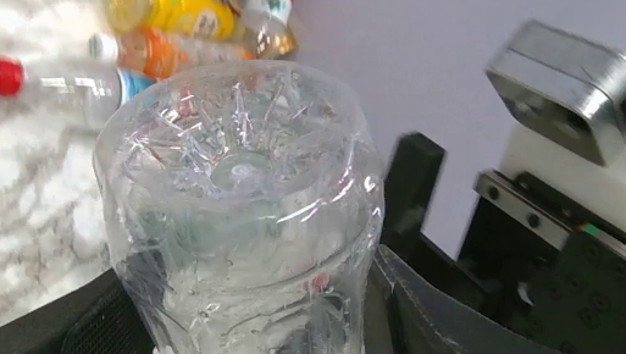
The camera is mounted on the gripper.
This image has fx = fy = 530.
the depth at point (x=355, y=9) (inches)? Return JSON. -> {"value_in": 30}
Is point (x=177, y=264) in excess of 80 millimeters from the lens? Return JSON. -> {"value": true}
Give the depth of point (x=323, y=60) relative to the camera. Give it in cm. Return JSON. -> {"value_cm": 80}
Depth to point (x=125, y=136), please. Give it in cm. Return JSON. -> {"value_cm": 12}
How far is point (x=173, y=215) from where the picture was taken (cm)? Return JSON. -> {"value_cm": 10}
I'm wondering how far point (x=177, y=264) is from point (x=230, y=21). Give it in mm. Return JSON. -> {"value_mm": 635}
